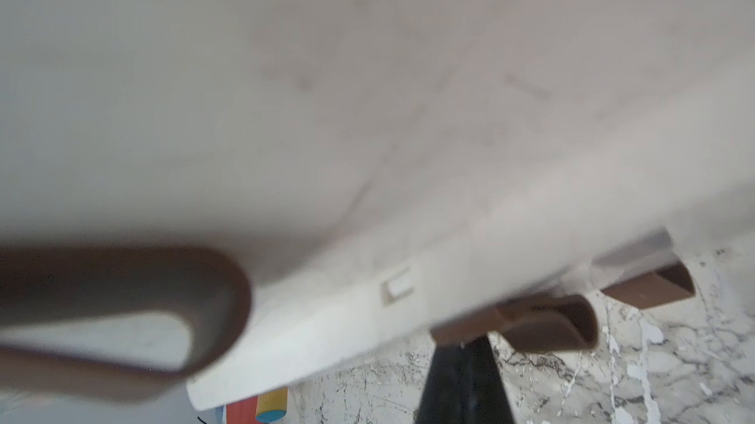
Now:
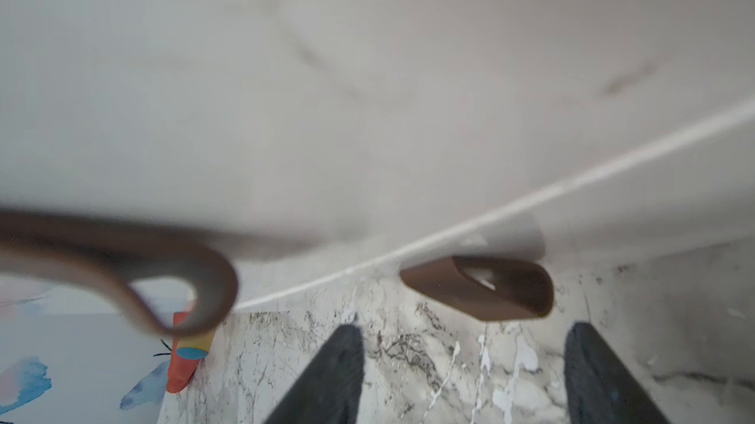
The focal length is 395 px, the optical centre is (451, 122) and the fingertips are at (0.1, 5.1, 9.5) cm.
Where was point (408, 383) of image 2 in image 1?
[538, 382]
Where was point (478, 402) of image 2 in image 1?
[614, 378]
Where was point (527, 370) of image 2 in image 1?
[654, 343]
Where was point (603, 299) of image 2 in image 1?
[709, 277]
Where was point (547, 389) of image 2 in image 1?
[676, 353]
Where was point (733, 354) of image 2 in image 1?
out of view
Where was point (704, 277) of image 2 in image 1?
out of view
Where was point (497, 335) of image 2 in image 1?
[620, 323]
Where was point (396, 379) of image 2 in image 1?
[523, 381]
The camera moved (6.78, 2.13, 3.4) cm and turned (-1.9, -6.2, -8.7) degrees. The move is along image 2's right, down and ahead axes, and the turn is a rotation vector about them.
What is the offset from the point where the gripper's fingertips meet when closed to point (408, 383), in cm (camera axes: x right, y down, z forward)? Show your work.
In image 1: (538, 382)
Lens distortion: small
With the camera's turn undone = (538, 382) rotated by (1.9, 6.2, 8.7) degrees = (541, 383)
Shift in x = 541 - 408 = 133 px
Pixels from centre = 541 - 451 = 90 px
Depth = (focal length * move right - pixels from centre * move ahead) / shift = (395 * 6.78 - 90 * 3.4) / 133 = (2678.1 - 306) / 133 = 2372.1 / 133 = 17.8 cm
Right of the camera ~ -1.9 cm
Down from the camera ~ 11.0 cm
From the fingertips = (right, down, depth) - fingertips = (-1.9, 11.0, 17.8) - (0.1, 5.1, 9.5) = (-2.0, 5.9, 8.3) cm
Between the fingers? no
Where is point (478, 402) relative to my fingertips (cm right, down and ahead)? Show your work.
In image 1: (614, 378)
Lens distortion: small
With the camera's turn undone = (614, 378) rotated by (1.9, 6.2, 8.7) degrees = (620, 396)
Shift in x = 620 - 478 = 142 px
Pixels from centre = 620 - 451 = 169 px
Depth = (focal length * move right - pixels from centre * move ahead) / shift = (395 * 6.78 - 169 * 3.4) / 142 = (2678.1 - 574.6) / 142 = 2103.5 / 142 = 14.8 cm
Right of the camera ~ 1.0 cm
Down from the camera ~ 9.8 cm
From the fingertips = (right, down, depth) - fingertips = (1.0, 9.8, 14.8) - (0.1, 5.1, 9.5) = (0.9, 4.7, 5.3) cm
Between the fingers? no
